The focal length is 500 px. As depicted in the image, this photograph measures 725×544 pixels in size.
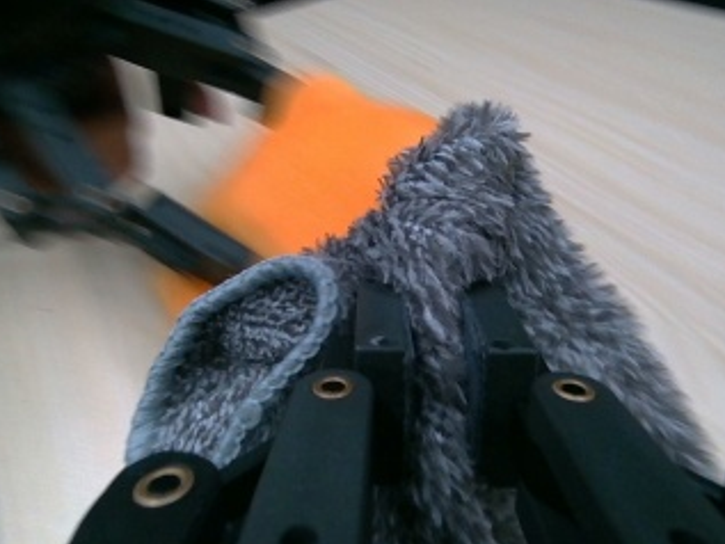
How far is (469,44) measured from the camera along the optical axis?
433 millimetres

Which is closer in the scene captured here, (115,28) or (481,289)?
(481,289)

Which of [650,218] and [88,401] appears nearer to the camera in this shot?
[88,401]

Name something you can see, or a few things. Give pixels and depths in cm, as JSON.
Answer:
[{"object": "cloth", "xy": [463, 261], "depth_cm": 9.3}]

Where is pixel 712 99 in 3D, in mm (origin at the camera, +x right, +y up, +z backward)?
(240, 119, -333)

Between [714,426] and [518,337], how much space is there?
152 mm

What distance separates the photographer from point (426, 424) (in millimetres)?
81

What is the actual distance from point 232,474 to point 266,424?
2.2 centimetres

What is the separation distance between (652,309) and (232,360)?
189 mm

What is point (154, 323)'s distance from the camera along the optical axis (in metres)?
0.24

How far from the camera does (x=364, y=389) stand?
0.07 metres

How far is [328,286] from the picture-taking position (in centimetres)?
9.7

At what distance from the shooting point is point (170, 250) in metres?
0.14

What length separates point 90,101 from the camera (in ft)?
0.59

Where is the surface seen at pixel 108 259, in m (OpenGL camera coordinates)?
(-0.137, 0.007, -0.271)

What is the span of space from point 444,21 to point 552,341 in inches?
18.11

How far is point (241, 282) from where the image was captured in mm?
110

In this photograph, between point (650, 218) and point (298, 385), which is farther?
point (650, 218)
